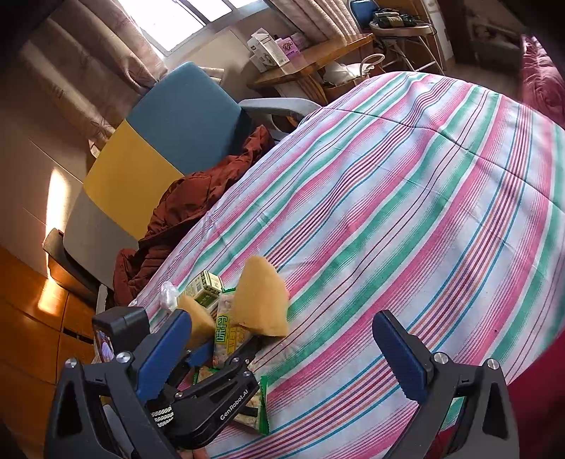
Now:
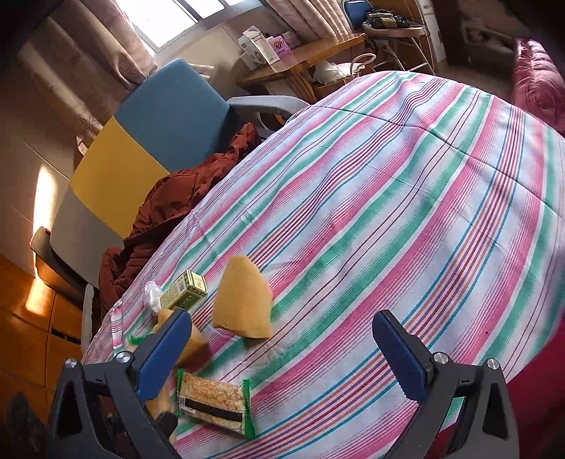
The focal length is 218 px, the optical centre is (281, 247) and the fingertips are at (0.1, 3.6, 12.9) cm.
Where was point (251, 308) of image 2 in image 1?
[268, 308]
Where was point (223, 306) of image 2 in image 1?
[241, 306]
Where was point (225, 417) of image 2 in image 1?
[241, 412]
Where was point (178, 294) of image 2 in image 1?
[195, 294]
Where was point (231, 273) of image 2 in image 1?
[249, 273]
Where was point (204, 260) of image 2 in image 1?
[220, 261]
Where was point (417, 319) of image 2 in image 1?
[429, 317]
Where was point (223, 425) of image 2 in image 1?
[239, 420]
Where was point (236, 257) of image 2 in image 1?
[253, 258]
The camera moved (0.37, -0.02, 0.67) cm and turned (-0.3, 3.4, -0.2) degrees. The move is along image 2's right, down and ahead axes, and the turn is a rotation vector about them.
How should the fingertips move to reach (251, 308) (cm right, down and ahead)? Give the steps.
Same point in image 1: (268, 308)
Lens distortion: small
Without the rotation = (268, 308) rotated by (0.3, -3.4, 0.2) degrees = (255, 307)
Parallax in x = 255 - 251 = 4 px, too small to triangulate
Depth by eye ≈ 17.3 cm
Right of the camera ≈ -2.5 cm
Down from the camera ≈ 5.1 cm
Offset = (right, down, depth) - fingertips = (-2.5, 5.1, 17.3) - (0.1, 3.6, 12.9) = (-2.6, 1.5, 4.4) cm
Between the fingers? no
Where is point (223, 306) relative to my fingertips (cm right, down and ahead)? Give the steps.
Same point in image 1: (241, 306)
Lens distortion: small
Without the rotation = (241, 306) rotated by (0.3, -3.4, 0.2) degrees = (227, 305)
Parallax in x = 227 - 223 = 4 px, too small to triangulate
Depth by eye ≈ 17.4 cm
Right of the camera ≈ -4.9 cm
Down from the camera ≈ 5.0 cm
Offset = (right, down, depth) - fingertips = (-4.9, 5.0, 17.4) - (0.1, 3.6, 12.9) = (-5.0, 1.4, 4.5) cm
Between the fingers? no
